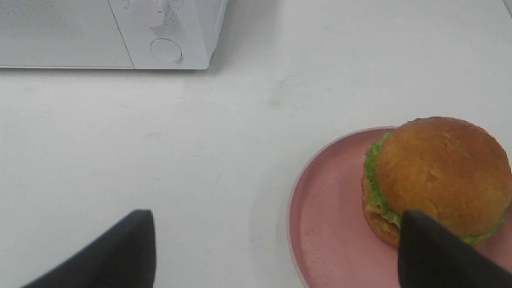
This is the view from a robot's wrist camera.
Does the robot need to move its hand up or down, as its camera sees things, to point at the pink plate at (335, 257)?
Down.

Tell me the sideways distance I'd have to cover to line up with the burger at (443, 174).
0.123 meters right.

The pink plate at (335, 257) sideways from the fingers: how far?
0.053 meters right.

